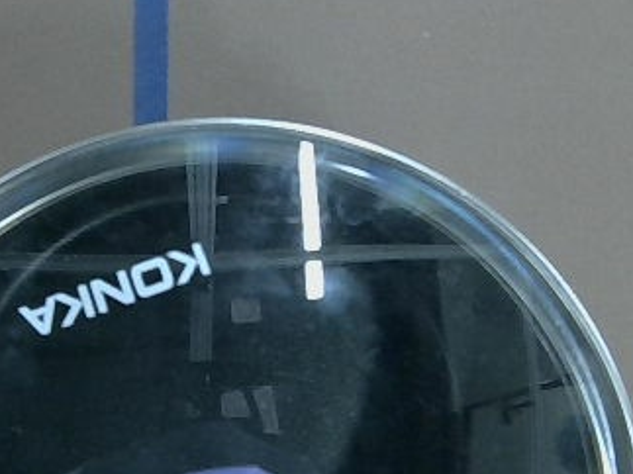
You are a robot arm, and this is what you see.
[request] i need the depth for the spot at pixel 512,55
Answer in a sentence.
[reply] Relative to the camera, the spot at pixel 512,55 sits at a depth of 0.282 meters.
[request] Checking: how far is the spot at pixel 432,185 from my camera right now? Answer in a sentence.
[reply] The spot at pixel 432,185 appears at a camera distance of 0.197 meters.
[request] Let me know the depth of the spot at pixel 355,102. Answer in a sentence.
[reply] The spot at pixel 355,102 sits 0.275 meters from the camera.
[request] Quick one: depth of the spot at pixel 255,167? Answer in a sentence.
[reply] The spot at pixel 255,167 has a depth from the camera of 0.196 meters.
